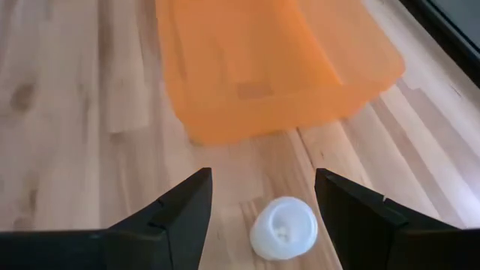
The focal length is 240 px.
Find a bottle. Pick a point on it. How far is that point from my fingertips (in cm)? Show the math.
Where the fingertips would meet: at (268, 176), depth ≈ 10.9 cm
Bottle: at (282, 217), depth ≈ 18.1 cm
Ahead = object depth - fingertip depth = 18.1 - 10.9 = 7.2 cm
Right of the fingertips ≈ 1.8 cm
Down from the fingertips ≈ 4.2 cm
Straight-line distance = √(ahead² + right² + down²) = √(7.2² + 1.8² + 4.2²) = 8.5 cm
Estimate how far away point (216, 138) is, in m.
0.21
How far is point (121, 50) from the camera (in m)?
0.27
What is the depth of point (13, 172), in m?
0.20
